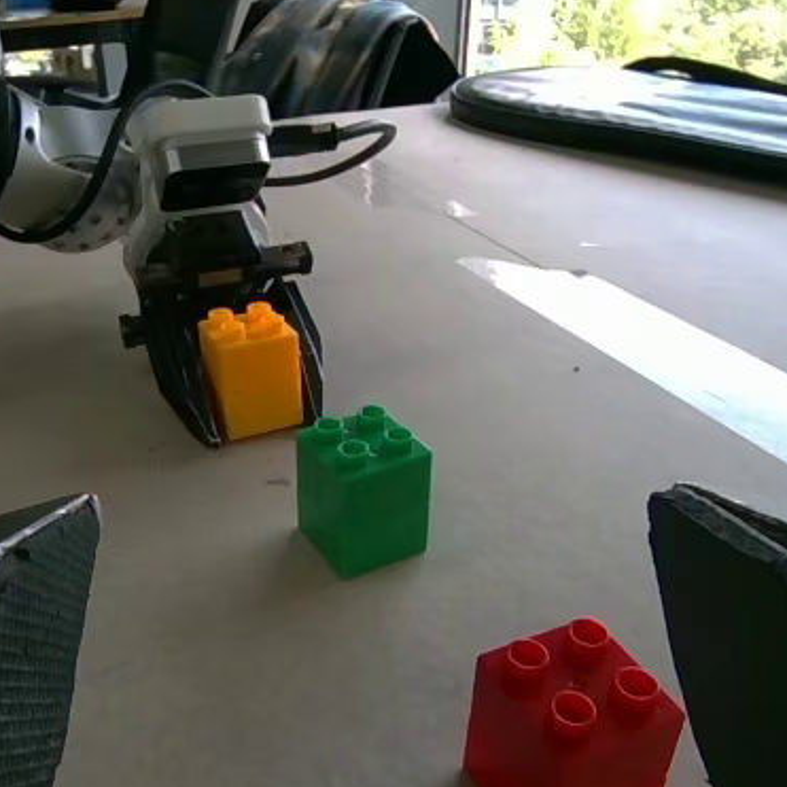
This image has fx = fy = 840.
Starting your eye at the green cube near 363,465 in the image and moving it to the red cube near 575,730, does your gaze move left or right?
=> right
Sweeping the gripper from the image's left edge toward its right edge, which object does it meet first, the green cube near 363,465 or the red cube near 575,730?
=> the green cube
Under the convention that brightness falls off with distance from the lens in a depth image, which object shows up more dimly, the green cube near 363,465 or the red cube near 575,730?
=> the green cube
